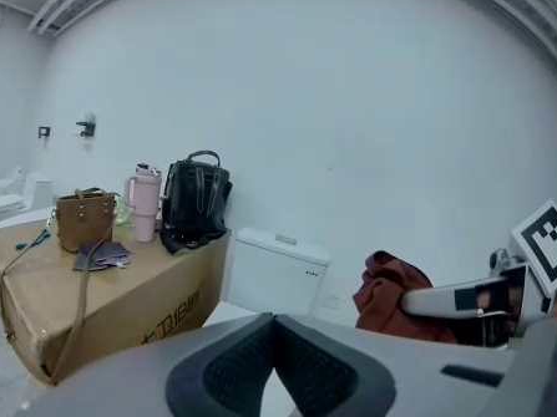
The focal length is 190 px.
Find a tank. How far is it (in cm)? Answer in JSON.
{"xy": [279, 271], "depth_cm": 68.3}
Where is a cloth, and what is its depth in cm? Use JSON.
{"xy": [390, 293], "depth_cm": 17.1}
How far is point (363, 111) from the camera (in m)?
0.725
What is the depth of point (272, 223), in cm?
87.7
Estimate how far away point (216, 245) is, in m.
0.778
